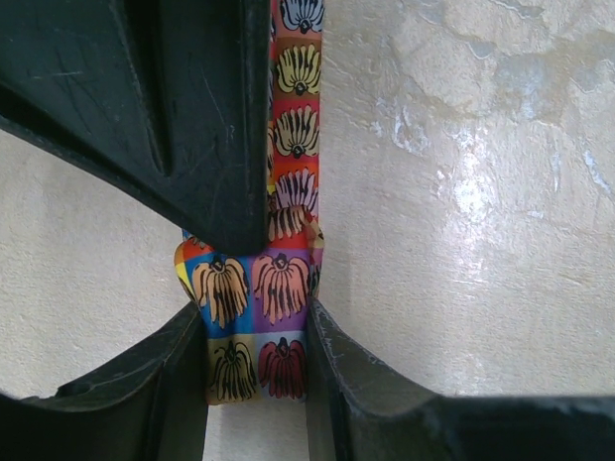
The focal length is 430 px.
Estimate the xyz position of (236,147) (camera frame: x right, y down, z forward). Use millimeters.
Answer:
(-16, -18, 94)

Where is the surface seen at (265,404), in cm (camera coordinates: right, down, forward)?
(-1.6, 6.3, 15.4)

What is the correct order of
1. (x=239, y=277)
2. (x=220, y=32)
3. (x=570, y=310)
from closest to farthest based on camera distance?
(x=220, y=32), (x=239, y=277), (x=570, y=310)

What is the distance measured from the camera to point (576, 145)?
157 mm

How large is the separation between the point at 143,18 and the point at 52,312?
128 mm

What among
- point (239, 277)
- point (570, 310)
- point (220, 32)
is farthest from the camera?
point (570, 310)

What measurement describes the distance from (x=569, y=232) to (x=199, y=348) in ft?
0.439

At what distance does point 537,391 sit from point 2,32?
0.182 metres

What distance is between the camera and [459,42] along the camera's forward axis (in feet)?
0.525

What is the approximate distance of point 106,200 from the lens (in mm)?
160

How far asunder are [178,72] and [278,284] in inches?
2.45

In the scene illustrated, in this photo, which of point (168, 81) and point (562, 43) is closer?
point (168, 81)

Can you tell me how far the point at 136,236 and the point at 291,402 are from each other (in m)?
0.084

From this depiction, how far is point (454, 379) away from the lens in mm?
153

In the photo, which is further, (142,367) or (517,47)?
(517,47)

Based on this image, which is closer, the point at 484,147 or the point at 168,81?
the point at 168,81

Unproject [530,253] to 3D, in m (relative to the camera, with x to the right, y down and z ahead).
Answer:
(0.078, 0.008, 0.155)

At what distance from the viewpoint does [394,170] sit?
0.519 ft

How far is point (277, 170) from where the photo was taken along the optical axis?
12.9 cm

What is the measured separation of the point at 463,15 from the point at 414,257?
91mm

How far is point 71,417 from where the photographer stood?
4.0 cm

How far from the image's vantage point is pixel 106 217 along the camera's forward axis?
0.160 metres

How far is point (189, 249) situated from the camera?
0.403 ft
